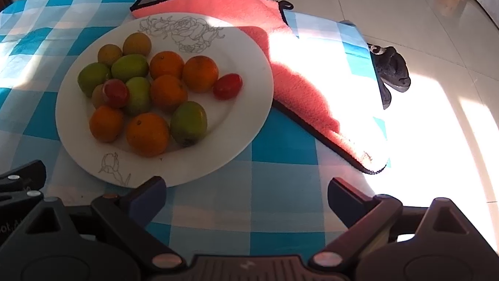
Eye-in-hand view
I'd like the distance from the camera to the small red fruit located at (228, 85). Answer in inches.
about 9.0 inches
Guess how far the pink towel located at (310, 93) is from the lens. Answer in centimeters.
about 23.1 centimeters
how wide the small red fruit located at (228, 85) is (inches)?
about 1.0 inches
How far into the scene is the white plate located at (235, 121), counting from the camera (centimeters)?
about 21.8 centimeters
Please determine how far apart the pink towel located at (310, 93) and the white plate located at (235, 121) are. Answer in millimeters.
about 70 millimeters
